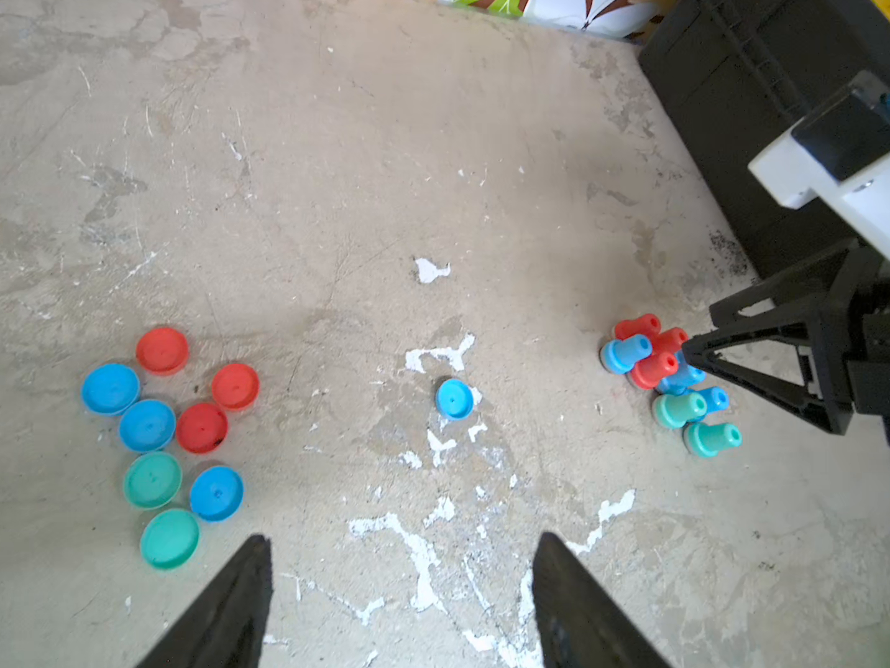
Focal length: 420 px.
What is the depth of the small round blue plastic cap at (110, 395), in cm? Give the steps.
True size ≈ 2.6 cm
Endpoints: (110, 363), (110, 415)
Size in the image = 415 - 363 = 52 px
Depth = focal length × true size / size in the image = 420 × 2.6 / 52 = 21.0 cm
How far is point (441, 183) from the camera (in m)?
0.37
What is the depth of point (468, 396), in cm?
29.4
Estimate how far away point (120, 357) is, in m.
0.24
